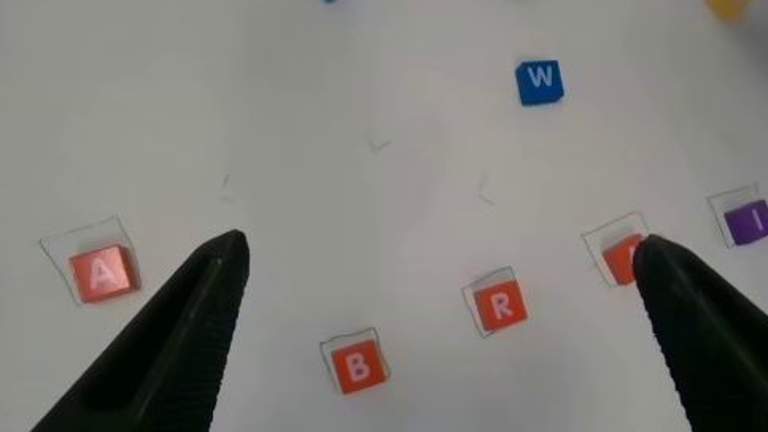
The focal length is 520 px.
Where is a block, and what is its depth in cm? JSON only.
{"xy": [100, 267], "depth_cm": 31.5}
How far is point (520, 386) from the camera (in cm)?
37.6
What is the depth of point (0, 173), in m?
0.324
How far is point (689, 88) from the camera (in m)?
0.433
